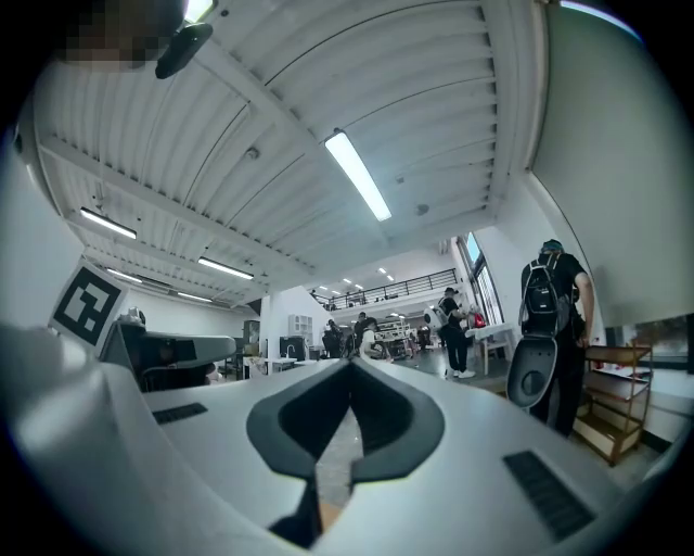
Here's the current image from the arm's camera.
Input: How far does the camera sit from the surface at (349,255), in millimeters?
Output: 3352 millimeters
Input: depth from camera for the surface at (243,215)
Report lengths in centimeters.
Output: 202 centimeters
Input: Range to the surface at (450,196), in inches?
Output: 79 inches
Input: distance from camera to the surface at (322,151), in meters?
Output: 1.37 meters
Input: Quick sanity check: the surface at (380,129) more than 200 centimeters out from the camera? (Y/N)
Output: N
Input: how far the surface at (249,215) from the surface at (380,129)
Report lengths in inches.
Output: 77 inches
